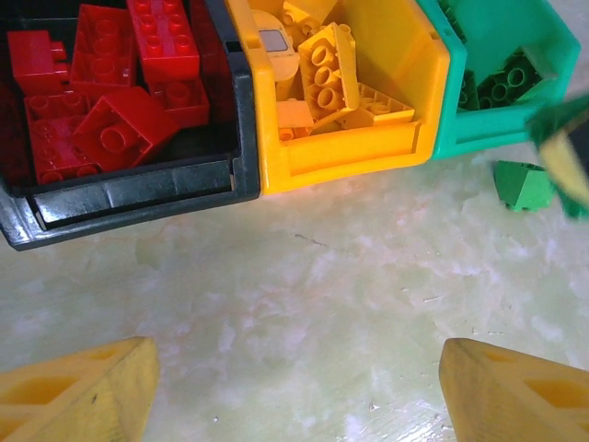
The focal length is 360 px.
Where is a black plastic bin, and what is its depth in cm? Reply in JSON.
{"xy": [207, 169], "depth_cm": 18.5}
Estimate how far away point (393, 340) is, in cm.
22.0
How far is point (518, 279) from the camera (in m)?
0.26
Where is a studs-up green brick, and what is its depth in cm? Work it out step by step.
Location: (525, 188)
Endpoints: (524, 163), (524, 209)
Size in pixels = 209 - 163 = 46 px
Actual size: about 3.5 cm
Distance = focal length * actual size / size in pixels = 360 * 3.5 / 46 = 27.4 cm
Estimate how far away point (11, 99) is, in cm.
18.0
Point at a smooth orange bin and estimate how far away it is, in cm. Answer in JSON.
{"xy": [401, 54], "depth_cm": 23.3}
